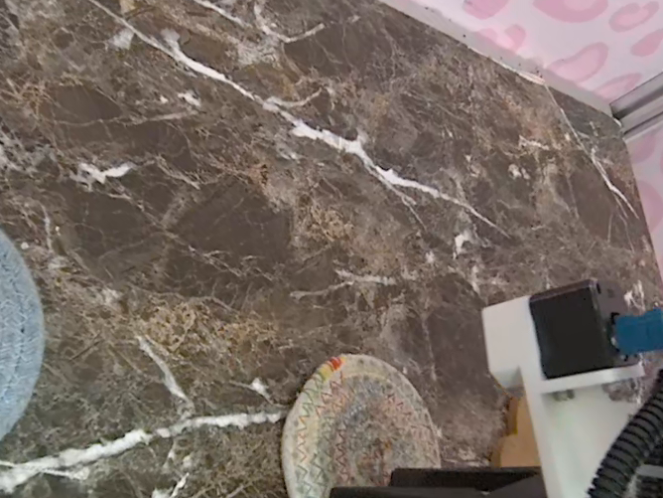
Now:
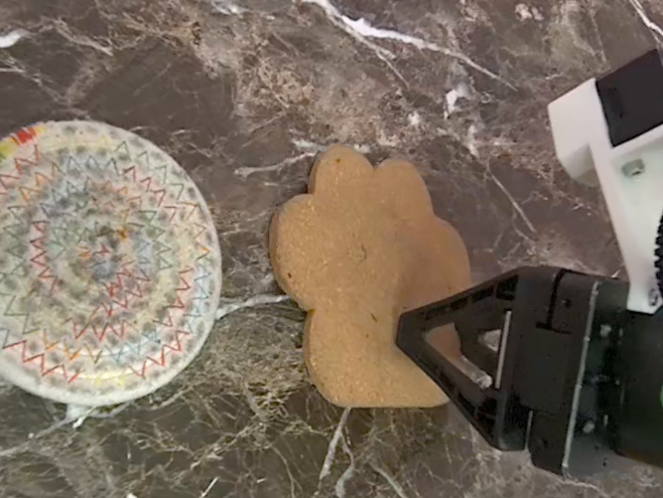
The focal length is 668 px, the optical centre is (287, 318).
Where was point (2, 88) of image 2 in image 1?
[113, 211]
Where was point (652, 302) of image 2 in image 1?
moved
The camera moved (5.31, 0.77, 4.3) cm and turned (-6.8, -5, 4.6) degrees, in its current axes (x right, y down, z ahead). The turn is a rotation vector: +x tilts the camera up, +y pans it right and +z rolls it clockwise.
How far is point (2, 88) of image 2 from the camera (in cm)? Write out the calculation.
Match in image 1: (113, 211)
Lens distortion: small, but non-square pixels can throw off triangulation
Estimated depth: about 25.9 cm
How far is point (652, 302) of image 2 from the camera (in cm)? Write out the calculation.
Match in image 1: it moved, so can't triangulate
Estimated depth: about 24.3 cm
